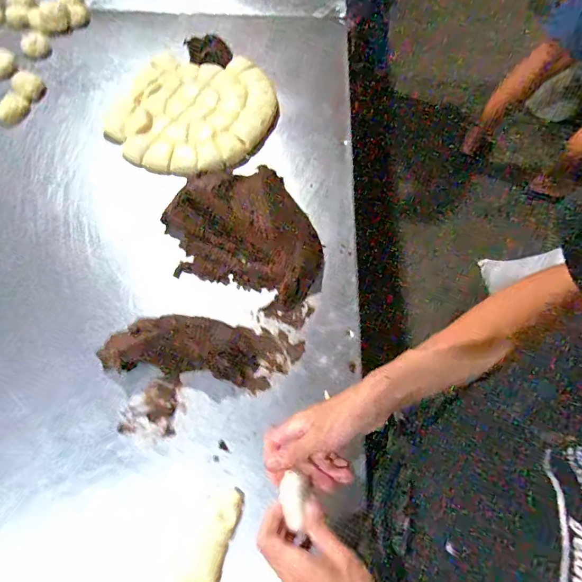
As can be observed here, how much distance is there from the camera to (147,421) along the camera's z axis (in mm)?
606

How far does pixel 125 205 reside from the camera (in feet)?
2.525

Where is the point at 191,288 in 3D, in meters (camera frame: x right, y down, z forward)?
(-0.162, -0.004, 0.691)

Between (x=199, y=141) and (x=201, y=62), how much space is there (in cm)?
20.4

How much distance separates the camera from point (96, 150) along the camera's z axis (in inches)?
31.91

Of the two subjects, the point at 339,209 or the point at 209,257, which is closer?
the point at 209,257

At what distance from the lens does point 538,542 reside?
0.268 metres

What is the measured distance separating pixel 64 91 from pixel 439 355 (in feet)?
2.922

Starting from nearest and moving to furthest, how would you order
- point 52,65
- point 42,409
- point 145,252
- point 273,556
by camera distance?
1. point 273,556
2. point 42,409
3. point 145,252
4. point 52,65

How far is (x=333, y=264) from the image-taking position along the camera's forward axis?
0.718 meters

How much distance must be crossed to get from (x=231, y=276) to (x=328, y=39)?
736mm

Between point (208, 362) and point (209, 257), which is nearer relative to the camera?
point (208, 362)

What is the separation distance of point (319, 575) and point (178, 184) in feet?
2.101

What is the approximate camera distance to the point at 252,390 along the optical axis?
624mm

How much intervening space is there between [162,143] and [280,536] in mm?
699

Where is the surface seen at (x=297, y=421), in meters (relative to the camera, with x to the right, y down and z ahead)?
(0.007, 0.146, 0.474)

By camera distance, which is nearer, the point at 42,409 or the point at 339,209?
the point at 42,409

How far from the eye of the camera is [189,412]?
611 mm

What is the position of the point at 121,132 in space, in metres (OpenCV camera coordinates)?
(-0.326, -0.306, 0.815)

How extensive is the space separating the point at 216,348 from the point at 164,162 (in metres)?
0.380

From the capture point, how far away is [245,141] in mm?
801

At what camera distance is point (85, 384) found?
63.1 centimetres

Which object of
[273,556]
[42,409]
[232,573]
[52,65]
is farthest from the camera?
[52,65]
